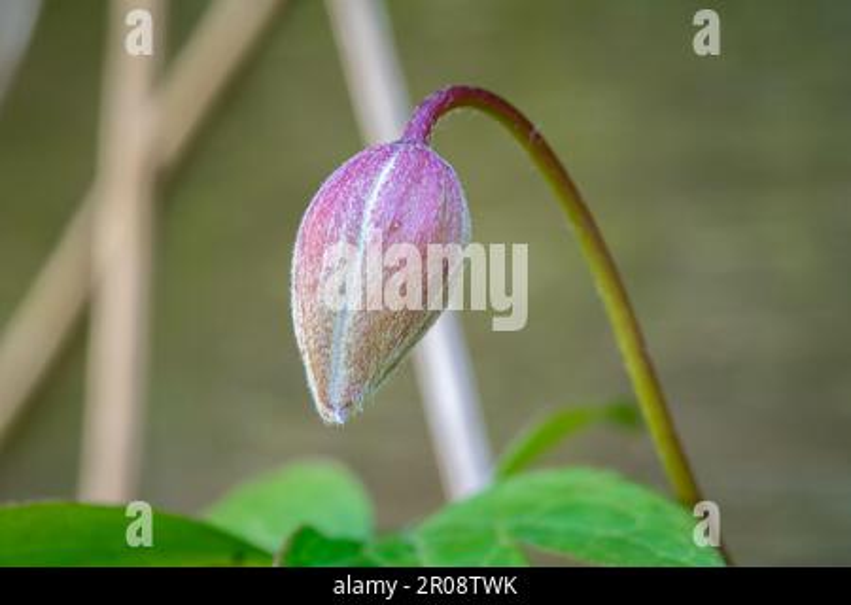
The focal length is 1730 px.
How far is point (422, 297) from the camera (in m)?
0.148
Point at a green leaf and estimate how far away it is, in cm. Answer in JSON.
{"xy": [564, 526], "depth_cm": 15.9}
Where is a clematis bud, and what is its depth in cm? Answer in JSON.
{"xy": [371, 269], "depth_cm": 14.9}
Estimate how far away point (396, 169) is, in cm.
15.0
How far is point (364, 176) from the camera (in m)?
0.151
